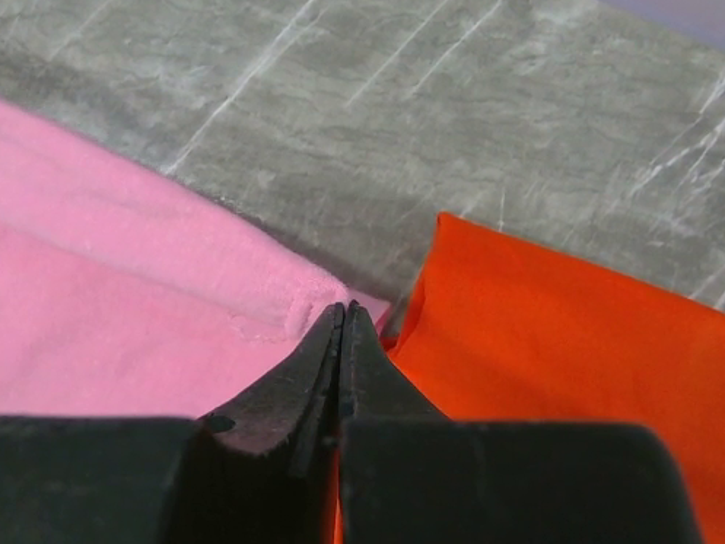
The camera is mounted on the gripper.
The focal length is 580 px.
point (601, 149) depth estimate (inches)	9.4
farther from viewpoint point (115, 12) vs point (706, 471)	point (115, 12)
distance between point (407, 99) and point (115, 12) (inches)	5.4
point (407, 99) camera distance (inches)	9.6
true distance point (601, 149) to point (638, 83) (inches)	1.3
